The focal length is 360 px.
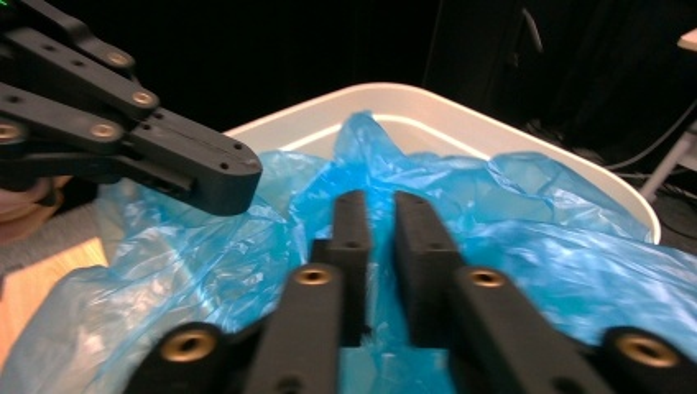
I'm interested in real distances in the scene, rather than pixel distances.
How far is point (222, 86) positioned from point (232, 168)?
50.57 inches

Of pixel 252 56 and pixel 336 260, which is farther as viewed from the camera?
pixel 252 56

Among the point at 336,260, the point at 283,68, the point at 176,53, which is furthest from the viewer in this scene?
the point at 283,68

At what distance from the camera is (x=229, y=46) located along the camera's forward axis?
1201mm

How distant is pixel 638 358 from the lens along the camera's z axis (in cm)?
5.5

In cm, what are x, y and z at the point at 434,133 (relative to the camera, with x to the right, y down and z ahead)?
(5.5, -4.0, 22.8)

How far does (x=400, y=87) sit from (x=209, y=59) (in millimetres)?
1134

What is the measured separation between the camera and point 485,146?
0.212 m

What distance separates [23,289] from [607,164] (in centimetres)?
210.6

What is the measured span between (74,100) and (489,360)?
15.6cm

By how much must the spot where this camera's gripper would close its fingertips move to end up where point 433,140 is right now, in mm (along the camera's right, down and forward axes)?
(46, -43, 117)

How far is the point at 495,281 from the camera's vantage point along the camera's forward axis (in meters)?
0.069

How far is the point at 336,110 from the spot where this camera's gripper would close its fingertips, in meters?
0.130

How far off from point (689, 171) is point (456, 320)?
6.888ft

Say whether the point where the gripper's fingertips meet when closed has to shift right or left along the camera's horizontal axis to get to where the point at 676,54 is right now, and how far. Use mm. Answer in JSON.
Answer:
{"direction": "right", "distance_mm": 1302}

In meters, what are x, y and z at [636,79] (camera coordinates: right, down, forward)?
(1.251, -0.509, 1.534)

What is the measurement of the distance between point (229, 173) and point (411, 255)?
5.5 cm

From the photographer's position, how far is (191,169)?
101 millimetres

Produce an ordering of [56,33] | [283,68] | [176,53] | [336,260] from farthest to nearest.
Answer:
1. [283,68]
2. [176,53]
3. [56,33]
4. [336,260]

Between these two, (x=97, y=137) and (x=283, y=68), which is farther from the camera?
(x=283, y=68)

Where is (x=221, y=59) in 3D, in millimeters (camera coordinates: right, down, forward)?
(-429, -464, 1205)

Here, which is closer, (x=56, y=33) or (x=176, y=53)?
(x=56, y=33)

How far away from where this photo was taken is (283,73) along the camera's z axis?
4.595ft

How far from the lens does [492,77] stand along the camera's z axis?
1.374m

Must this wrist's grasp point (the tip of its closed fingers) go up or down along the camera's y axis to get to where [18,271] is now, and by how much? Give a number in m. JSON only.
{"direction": "down", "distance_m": 0.097}

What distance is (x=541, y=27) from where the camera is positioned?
1398 mm

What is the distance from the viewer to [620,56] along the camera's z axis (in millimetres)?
1559
